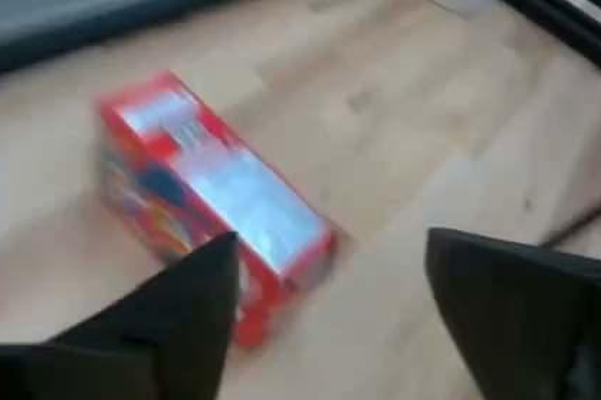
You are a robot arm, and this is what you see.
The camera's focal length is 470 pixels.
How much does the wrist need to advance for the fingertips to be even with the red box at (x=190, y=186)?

About 0.093 metres.

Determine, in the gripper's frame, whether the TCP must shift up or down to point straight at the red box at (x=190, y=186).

Go down.

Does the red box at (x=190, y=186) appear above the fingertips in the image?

Yes.

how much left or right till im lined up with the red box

About 0.053 metres left, I think.

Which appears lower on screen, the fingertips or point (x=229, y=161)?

The fingertips are lower in the 2D image.

